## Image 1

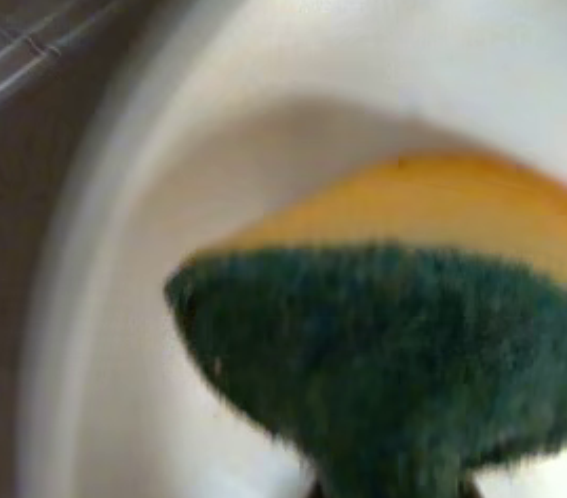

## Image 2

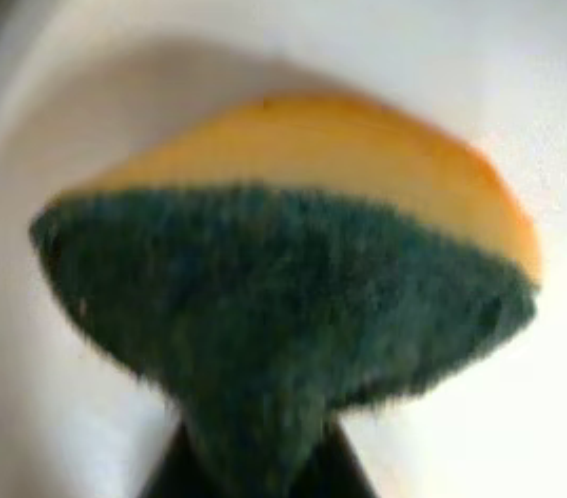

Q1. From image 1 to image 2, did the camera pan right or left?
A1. Right

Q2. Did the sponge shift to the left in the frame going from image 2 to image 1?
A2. No

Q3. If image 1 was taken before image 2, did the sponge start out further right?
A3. Yes

